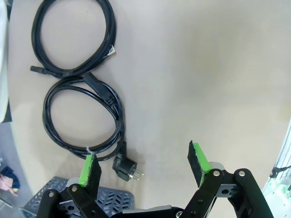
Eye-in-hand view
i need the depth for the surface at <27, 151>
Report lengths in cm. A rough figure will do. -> 31 cm
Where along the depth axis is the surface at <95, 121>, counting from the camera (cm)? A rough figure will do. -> 27 cm
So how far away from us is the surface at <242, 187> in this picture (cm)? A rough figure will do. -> 8 cm
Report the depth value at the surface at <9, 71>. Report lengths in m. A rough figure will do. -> 0.26 m
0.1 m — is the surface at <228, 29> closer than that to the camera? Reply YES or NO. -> NO
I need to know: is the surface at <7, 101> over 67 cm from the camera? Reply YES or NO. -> NO
